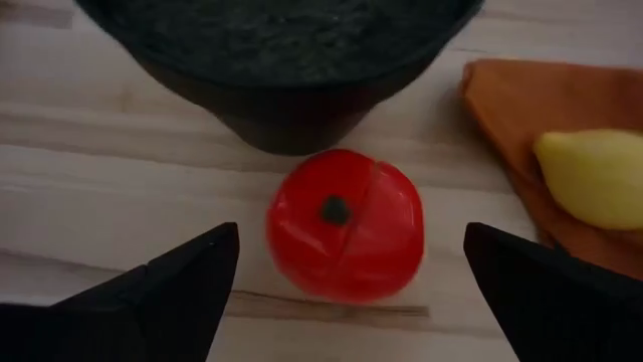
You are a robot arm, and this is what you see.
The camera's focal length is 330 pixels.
Input: Could you tell me how far to the left or right the red tomato toy is from the fingers in cm?
Output: 0.3 cm left, approximately.
Input: Per the end effector's camera, does it need to go up or down to point at the plant pot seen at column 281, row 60?
Output: I'd say up.
Input: My fingers vs the plant pot: how far apart, left to right in cm?
Output: From here, 2.1 cm left.
Input: How far does the camera sit from the plant pot in cm?
Output: Around 8.8 cm.
